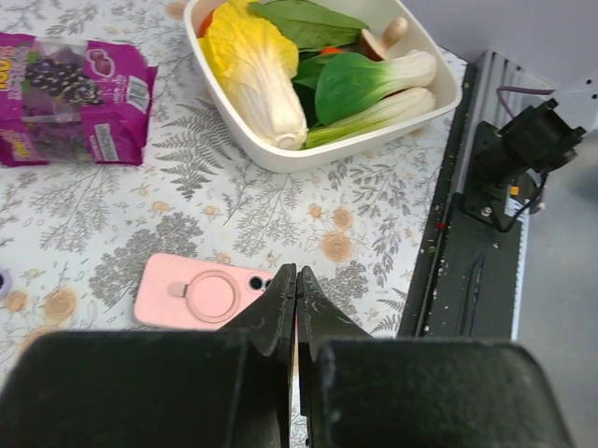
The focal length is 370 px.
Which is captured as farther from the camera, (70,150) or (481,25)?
(481,25)

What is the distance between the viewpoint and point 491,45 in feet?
2.388

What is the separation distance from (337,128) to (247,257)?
0.713 feet

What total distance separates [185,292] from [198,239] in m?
0.064

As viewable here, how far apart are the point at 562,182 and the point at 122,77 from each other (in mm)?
700

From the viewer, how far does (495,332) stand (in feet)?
1.557

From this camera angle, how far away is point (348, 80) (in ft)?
1.519

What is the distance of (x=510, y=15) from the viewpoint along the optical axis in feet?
2.211

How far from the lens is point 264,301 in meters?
0.104

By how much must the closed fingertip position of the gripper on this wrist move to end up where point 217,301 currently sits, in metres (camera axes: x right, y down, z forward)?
(-0.089, 0.063, 0.251)

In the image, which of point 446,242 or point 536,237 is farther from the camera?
point 536,237

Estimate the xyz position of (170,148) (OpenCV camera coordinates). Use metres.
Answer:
(-0.163, -0.099, 0.458)

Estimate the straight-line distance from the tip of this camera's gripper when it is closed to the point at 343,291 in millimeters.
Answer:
306

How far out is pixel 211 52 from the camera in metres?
0.442

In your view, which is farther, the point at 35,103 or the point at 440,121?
the point at 440,121

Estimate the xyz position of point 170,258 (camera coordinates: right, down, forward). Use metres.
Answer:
(-0.144, 0.034, 0.403)

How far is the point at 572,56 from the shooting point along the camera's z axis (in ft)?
2.285

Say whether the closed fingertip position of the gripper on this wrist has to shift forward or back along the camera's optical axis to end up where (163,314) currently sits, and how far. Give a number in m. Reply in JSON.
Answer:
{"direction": "forward", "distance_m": 0.231}

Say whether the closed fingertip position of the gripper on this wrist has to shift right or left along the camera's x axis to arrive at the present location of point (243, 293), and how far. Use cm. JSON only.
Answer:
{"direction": "left", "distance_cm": 6.2}

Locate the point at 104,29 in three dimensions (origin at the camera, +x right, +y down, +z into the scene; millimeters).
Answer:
(-274, -277, 503)

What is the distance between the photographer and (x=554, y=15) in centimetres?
65.2

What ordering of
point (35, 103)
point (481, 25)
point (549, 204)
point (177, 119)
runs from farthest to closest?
1. point (481, 25)
2. point (549, 204)
3. point (177, 119)
4. point (35, 103)

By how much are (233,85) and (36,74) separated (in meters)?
0.200

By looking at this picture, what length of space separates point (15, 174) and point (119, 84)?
150 mm

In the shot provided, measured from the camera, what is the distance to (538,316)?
0.504 m

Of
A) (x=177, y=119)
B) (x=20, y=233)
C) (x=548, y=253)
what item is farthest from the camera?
(x=548, y=253)

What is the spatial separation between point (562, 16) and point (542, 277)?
483 mm
